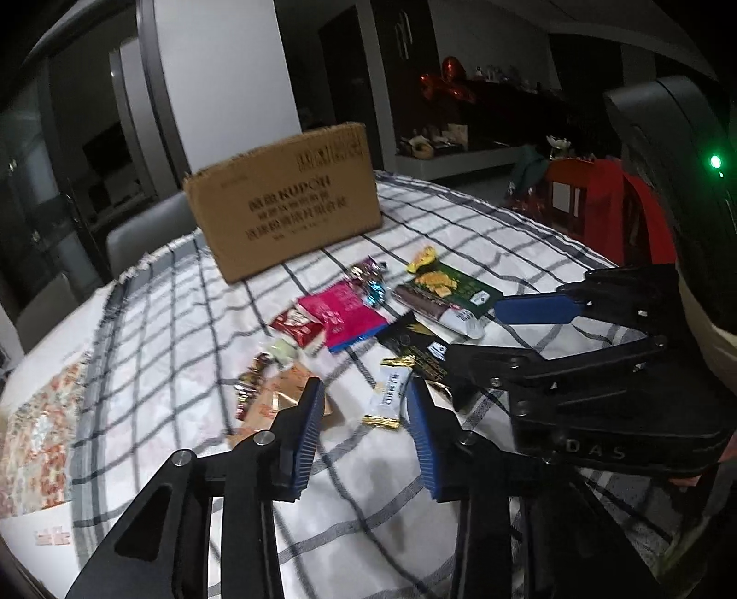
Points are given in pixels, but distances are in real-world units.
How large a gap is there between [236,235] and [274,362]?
0.176 meters

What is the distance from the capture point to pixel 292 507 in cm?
14.3

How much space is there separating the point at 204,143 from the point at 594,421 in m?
1.507

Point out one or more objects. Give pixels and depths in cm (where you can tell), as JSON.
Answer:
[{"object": "red-draped chair", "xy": [604, 208]}, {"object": "golden bag", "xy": [281, 396], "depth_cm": 16.4}, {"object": "small white bar", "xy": [392, 392], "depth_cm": 19.1}]

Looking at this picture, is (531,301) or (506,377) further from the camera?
(531,301)

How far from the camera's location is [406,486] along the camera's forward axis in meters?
0.147

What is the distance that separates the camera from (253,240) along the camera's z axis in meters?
0.326

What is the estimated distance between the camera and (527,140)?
8.575 ft

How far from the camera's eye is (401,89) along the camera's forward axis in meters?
1.928

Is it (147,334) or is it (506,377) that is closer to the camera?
(506,377)

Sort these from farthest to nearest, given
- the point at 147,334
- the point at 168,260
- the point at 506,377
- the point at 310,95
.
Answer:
the point at 310,95 > the point at 168,260 > the point at 147,334 > the point at 506,377

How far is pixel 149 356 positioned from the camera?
0.889ft

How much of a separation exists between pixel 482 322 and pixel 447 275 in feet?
0.214

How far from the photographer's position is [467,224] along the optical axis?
373mm

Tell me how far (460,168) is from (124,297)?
2.654 metres

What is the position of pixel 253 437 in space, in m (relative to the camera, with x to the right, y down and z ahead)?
(-0.035, 0.039, 0.079)

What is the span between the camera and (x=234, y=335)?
0.898 feet

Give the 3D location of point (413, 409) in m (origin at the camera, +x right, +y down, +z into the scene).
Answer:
(0.019, 0.038, 0.106)
